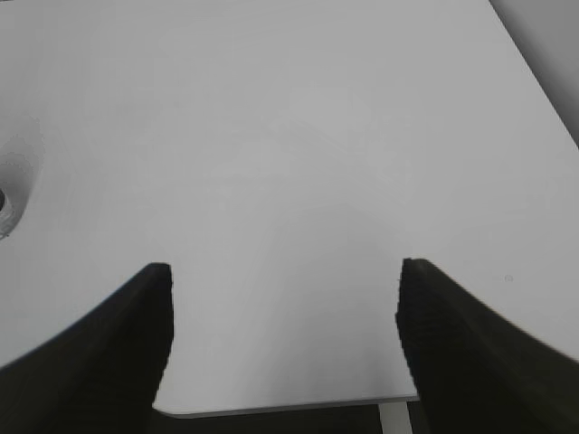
Find the real distance, not the image one, between pixel (x=293, y=278) and pixel (x=453, y=117). Reply in plain English. In the real scene, pixel (x=293, y=278) and pixel (x=453, y=117) are separated by 25.3cm, point to point.
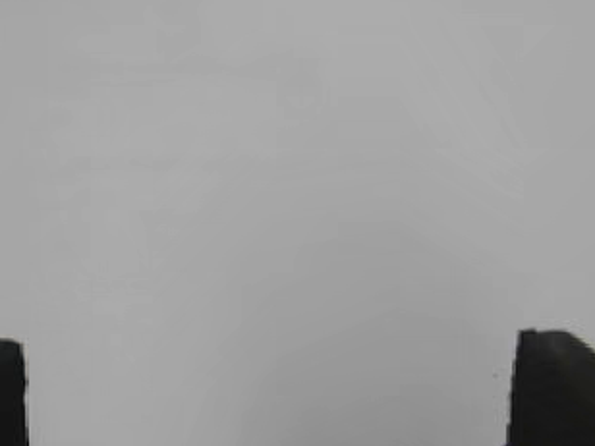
Find the real distance, not the image one, between pixel (x=387, y=211) and pixel (x=244, y=433). Reply in plain English. In the real scene, pixel (x=387, y=211) and pixel (x=244, y=433) are separated by 11.8cm, point to point.
